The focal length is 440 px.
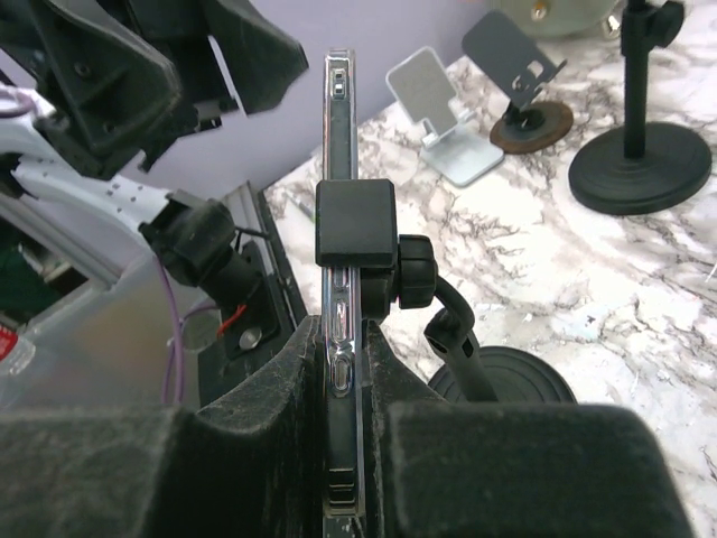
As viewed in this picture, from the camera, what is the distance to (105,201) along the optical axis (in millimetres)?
479

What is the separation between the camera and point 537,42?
63.6 centimetres

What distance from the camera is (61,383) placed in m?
0.646

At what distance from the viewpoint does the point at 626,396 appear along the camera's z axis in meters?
0.292

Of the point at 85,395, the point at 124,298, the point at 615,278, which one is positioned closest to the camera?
the point at 615,278

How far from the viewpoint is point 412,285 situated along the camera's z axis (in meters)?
0.143

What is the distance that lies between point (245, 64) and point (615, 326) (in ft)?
1.014

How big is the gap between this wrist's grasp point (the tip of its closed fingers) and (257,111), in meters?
0.166

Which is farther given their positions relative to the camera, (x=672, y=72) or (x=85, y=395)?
(x=85, y=395)

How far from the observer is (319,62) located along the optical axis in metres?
0.707

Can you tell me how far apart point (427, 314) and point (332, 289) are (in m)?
0.306

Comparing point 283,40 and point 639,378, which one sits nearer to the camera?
point 283,40

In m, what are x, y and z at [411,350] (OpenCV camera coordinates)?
(0.045, 0.070, 0.397)

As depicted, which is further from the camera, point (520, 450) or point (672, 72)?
point (672, 72)

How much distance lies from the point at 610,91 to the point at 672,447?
401mm

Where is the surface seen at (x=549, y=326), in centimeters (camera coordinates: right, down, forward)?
(15.0, 4.3, 34.9)

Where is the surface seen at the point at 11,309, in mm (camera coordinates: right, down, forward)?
(-1721, 185, 2131)

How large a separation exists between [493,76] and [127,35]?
37.5 cm

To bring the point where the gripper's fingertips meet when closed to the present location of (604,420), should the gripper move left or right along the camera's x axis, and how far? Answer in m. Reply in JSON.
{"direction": "right", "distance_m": 0.024}

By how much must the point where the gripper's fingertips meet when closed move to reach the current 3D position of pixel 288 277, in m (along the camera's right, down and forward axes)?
(-0.087, -0.013, 0.405)

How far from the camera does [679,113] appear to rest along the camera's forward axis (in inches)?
16.81

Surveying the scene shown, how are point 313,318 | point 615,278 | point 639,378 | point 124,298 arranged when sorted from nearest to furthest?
point 313,318, point 639,378, point 615,278, point 124,298

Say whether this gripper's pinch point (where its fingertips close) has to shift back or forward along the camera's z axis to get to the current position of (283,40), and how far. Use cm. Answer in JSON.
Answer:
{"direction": "forward", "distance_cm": 6.5}

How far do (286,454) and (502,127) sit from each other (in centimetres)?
54.1

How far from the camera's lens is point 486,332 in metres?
0.373

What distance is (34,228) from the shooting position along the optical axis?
0.684 m

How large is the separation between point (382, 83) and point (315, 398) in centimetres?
75.3
